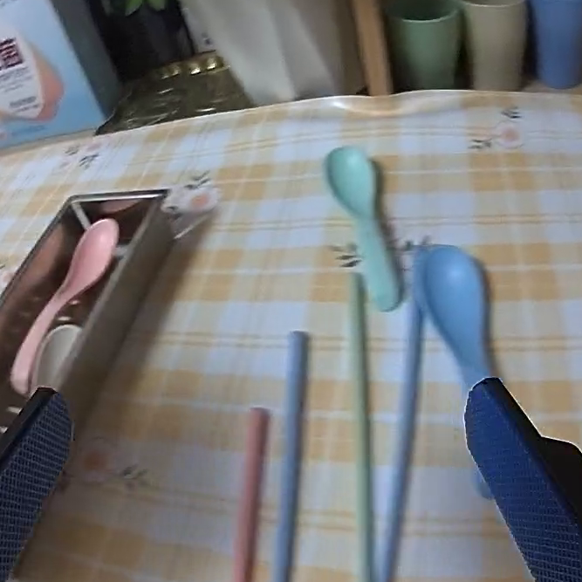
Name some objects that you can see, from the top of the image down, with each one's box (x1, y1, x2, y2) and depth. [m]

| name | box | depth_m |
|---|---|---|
| green spoon | [324, 147, 401, 312] | 0.390 |
| pink spoon | [10, 219, 120, 396] | 0.397 |
| blue spoon | [412, 245, 496, 395] | 0.292 |

